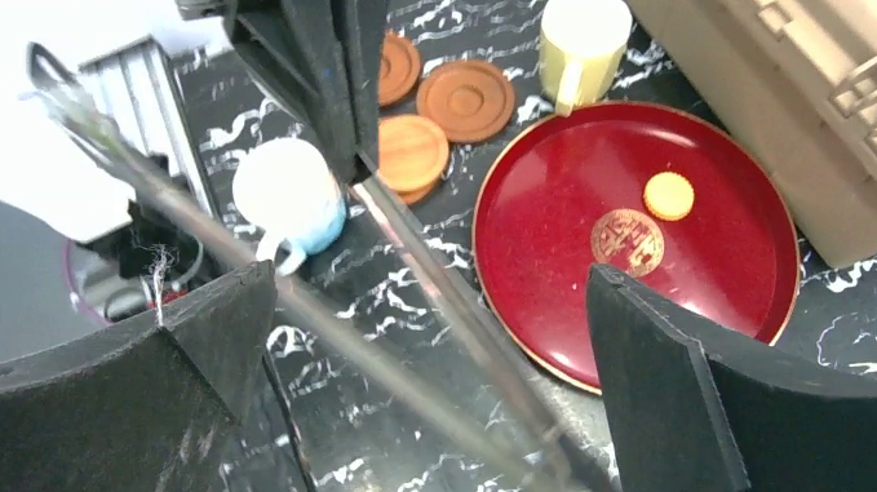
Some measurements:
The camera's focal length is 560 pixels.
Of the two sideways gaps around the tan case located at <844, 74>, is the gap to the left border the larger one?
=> yes
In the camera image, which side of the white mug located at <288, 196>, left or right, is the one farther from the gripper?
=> left
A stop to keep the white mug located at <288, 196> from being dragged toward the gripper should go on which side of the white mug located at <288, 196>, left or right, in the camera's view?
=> right
